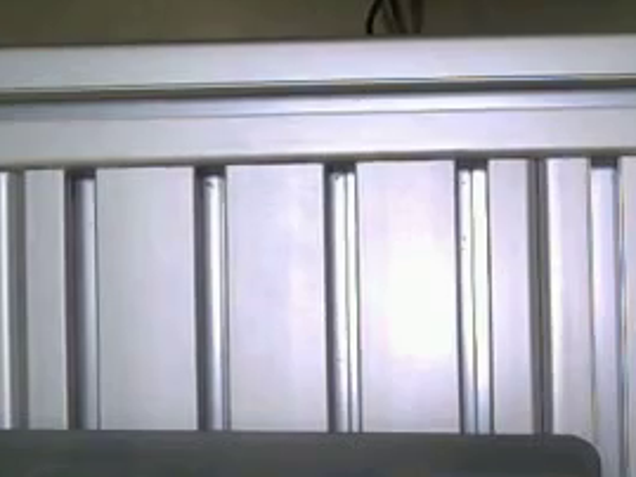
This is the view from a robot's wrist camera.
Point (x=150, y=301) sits 291 mm from the camera.
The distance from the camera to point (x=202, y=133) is 296 mm.
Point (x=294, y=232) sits 288 mm from the camera.
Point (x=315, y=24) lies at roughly 1181 mm from the camera.
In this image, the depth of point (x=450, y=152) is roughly 284 mm.
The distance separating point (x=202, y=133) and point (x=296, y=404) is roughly 87 mm.
